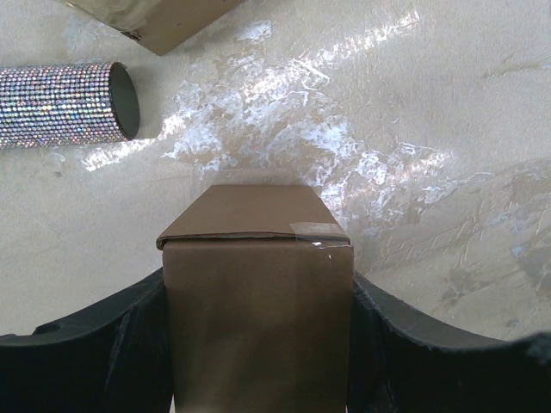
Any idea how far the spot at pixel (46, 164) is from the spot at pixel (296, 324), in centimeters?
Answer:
Looks like 18 centimeters.
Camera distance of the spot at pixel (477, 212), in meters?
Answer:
It's about 0.21 meters away.
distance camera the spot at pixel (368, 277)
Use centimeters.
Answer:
Close to 22 centimeters.
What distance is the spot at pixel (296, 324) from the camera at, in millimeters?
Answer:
About 108 millimeters from the camera.
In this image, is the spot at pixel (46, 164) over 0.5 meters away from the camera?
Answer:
No.
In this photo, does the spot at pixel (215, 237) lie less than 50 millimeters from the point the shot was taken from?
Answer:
No.
